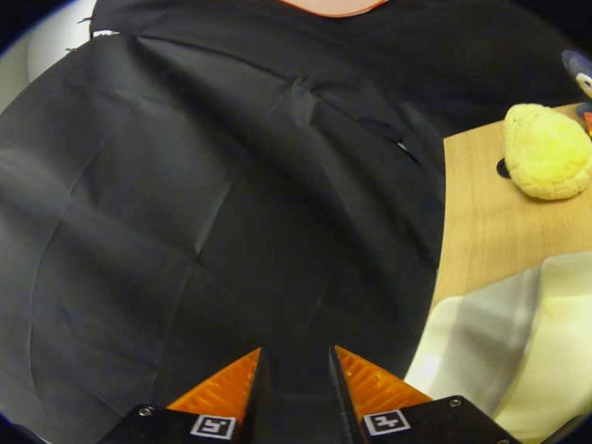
Length of the straight line joining the wooden table at x=488, y=219 and the surface at x=252, y=293, in cm? Format: JSON
Answer:
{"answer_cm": 57.2}
Pick the nearer of the surface at x=345, y=292 and the wooden table at x=488, y=219. Format: JSON
Answer:
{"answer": "wooden table at x=488, y=219"}
Check if the surface at x=285, y=253 is closer to camera than the surface at x=506, y=211. Format: JSON
Answer:
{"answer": false}
What's nearer the camera in this picture, the surface at x=372, y=327 or the surface at x=252, y=293? Format: JSON
Answer:
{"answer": "surface at x=252, y=293"}
Based on this photo, what's the distance between the surface at x=285, y=253 and the surface at x=345, y=292, in cm? Format: JSON
Answer:
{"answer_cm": 24.5}
What's the depth of the surface at x=467, y=271 in this frame, in cm? Format: JSON
Answer:
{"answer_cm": 36.9}
